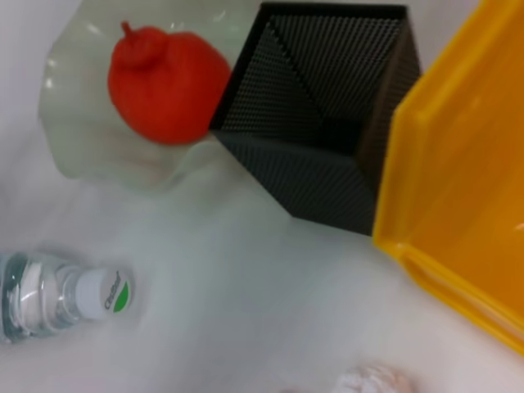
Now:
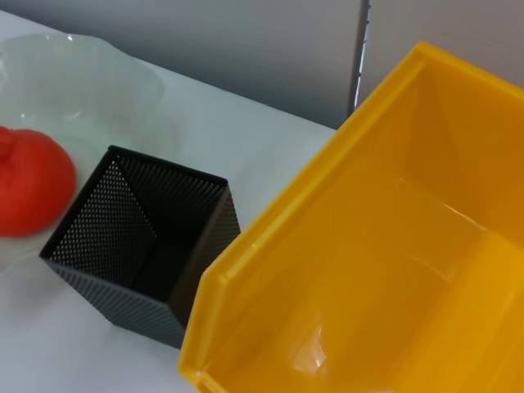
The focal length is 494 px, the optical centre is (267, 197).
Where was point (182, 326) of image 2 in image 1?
[373, 192]
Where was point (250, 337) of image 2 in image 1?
[453, 208]
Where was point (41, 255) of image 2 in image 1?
[211, 128]
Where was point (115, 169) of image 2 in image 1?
[271, 33]
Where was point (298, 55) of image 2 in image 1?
out of view
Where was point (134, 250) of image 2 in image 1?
[301, 134]
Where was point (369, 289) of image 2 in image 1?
out of view
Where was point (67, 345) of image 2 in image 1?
[249, 240]
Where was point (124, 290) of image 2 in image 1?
[302, 153]
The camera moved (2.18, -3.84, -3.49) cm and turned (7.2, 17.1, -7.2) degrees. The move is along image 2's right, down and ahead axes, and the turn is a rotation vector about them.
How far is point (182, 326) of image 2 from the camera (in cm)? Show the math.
In image 1: (373, 192)
Lens distortion: small
Corrected for the turn = (373, 192) rotated by (-7.2, -17.1, 7.2) degrees = (220, 258)
Parallax in y = 258 - 326 = -68 px
Pixels from centre = 258 - 197 = 61 px
Depth = (focal length * move down - pixels from centre * move ahead) / parallax = (494 * (-3.84) - 61 * (-3.49)) / (-68) = (-1896.96 - (-212.89)) / (-68) = -1684.07 / (-68) = 24.8 cm
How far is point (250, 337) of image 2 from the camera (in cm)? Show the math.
In image 1: (453, 208)
Lens distortion: small
Corrected for the turn = (453, 208) rotated by (-7.2, -17.1, 7.2) degrees = (293, 281)
Parallax in y = 281 - 337 = -56 px
Pixels from centre = 281 - 197 = 84 px
Depth = (focal length * move down - pixels from centre * move ahead) / parallax = (494 * (-3.84) - 84 * (-3.49)) / (-56) = (-1896.96 - (-293.16)) / (-56) = -1603.8 / (-56) = 28.6 cm
